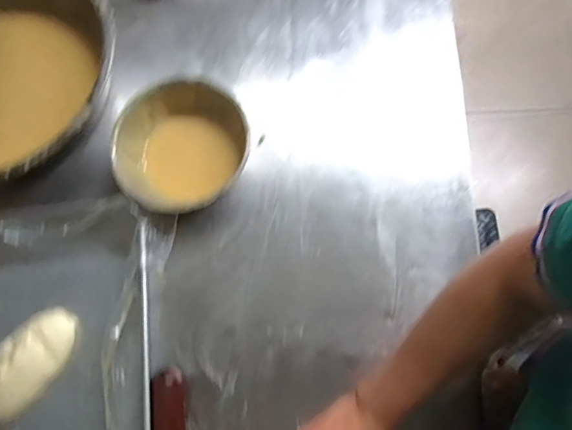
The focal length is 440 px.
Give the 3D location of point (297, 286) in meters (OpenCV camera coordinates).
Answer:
(0.015, 0.088, 0.541)

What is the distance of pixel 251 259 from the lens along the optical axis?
55.1 centimetres

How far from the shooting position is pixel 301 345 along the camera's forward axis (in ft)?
1.719

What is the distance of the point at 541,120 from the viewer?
1471 mm

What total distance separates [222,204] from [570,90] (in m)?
1.537

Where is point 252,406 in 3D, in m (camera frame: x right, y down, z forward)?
(-0.039, 0.225, 0.516)

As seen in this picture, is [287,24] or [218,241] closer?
[218,241]

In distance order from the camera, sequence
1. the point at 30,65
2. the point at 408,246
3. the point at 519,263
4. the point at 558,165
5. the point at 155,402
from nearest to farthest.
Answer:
the point at 519,263 < the point at 155,402 < the point at 408,246 < the point at 30,65 < the point at 558,165

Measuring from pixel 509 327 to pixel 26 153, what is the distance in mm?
618

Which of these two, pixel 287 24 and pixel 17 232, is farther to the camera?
pixel 287 24

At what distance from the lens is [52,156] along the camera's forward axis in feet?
1.705

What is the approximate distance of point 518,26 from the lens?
1.498 metres

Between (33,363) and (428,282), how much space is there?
0.477 metres

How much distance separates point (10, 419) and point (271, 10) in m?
0.630

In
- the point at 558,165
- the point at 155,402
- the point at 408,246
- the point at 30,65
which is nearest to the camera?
the point at 155,402

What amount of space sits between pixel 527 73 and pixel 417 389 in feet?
5.062

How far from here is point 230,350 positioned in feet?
1.744

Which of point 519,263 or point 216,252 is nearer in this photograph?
point 519,263

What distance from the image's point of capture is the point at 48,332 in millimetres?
531

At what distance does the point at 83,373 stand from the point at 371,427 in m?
0.345

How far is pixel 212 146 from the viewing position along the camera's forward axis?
572mm

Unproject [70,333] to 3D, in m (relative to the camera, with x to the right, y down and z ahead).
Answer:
(-0.264, 0.146, 0.541)

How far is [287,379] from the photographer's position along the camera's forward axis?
51.8 centimetres
